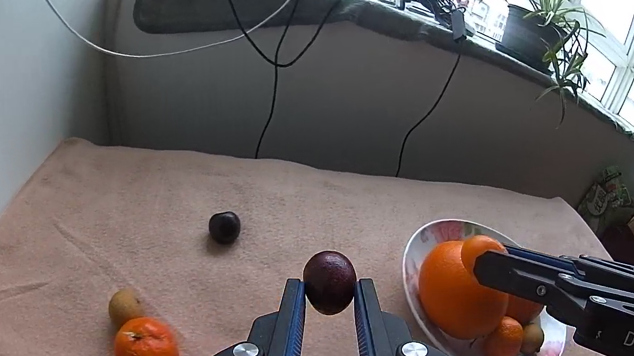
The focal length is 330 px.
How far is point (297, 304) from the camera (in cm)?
10.6
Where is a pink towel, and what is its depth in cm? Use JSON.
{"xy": [283, 196], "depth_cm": 32.6}
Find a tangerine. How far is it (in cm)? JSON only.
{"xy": [145, 345], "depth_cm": 15.2}
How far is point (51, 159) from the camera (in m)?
0.269
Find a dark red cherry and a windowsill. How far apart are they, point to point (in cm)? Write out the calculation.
Dark red cherry: pixel (330, 283), depth ≈ 12.0 cm
Windowsill: pixel (371, 15), depth ≈ 40.5 cm
Offset across the image ≈ 30.4 cm
Depth offset = 40.5 - 12.0 = 28.5 cm
Straight-line distance = √(offset across the image² + depth offset²) = √(30.4² + 28.5²) = 41.7 cm
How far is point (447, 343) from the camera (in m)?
0.207
